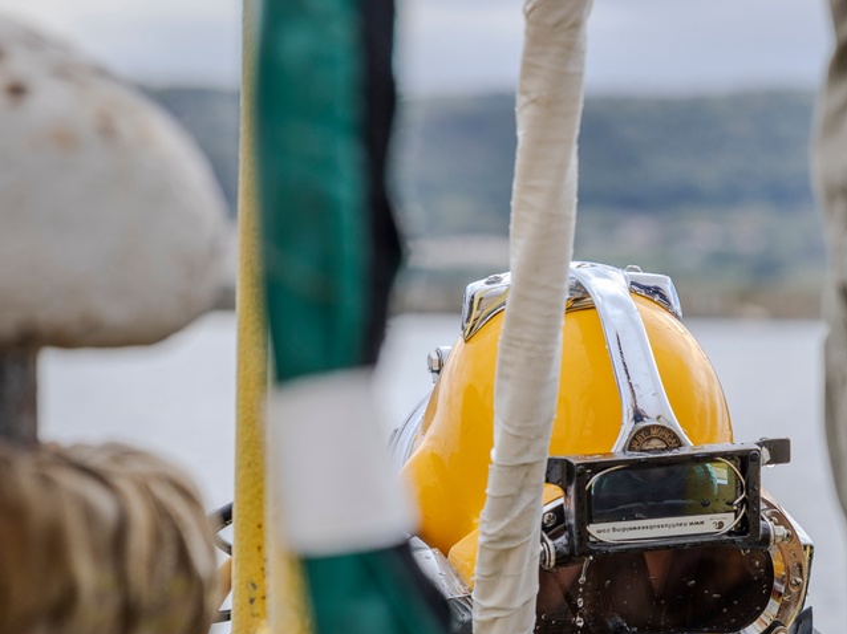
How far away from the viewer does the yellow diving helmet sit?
2.80 m
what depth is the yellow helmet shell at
2.88 m
